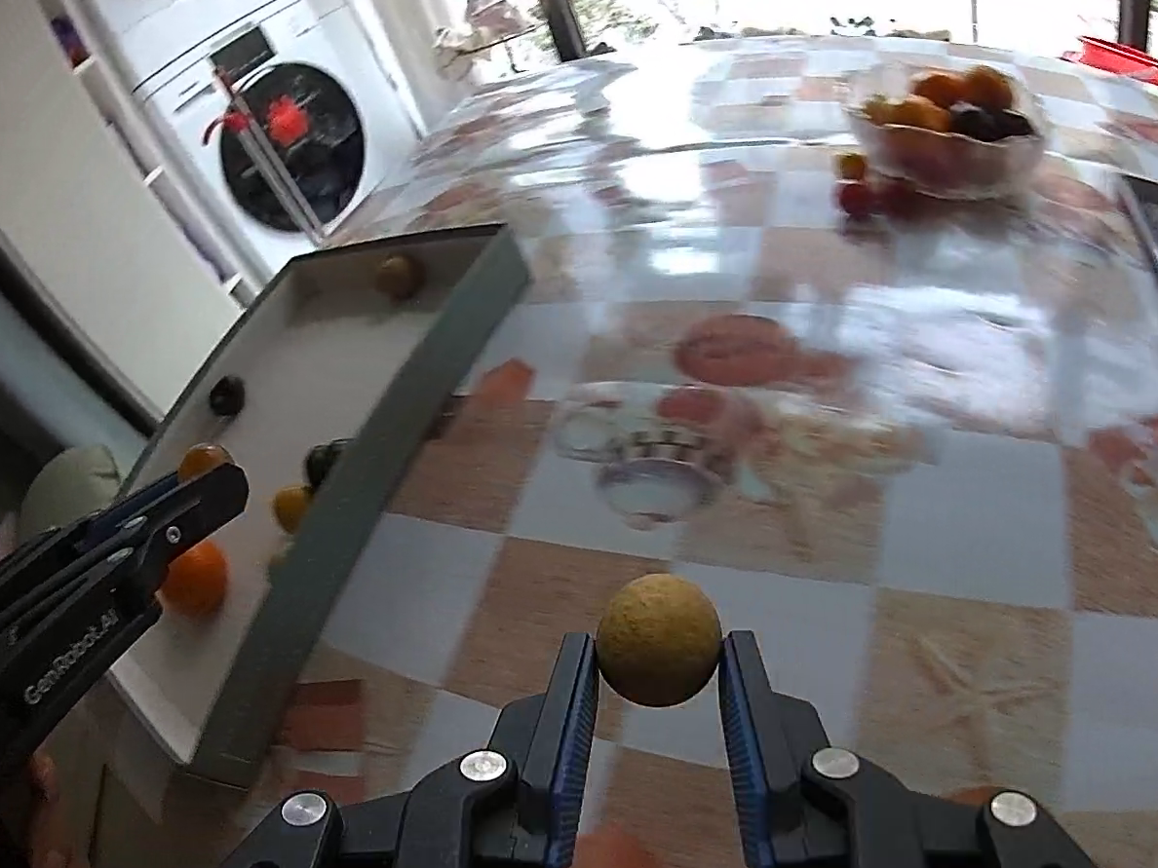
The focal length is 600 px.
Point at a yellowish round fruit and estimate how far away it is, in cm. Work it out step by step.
Location: (661, 638)
Endpoints: (629, 701), (689, 581)
Apparent size = √((689 - 629)² + (701 - 581)²) = 134 px
Actual size ≈ 2.6 cm
Depth = focal length × actual size / apparent size = 600 × 2.6 / 134 = 11.6 cm
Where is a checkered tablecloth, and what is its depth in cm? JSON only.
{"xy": [963, 617], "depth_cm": 15.9}
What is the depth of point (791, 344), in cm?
23.2
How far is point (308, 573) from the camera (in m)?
0.20
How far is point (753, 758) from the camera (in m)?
0.08
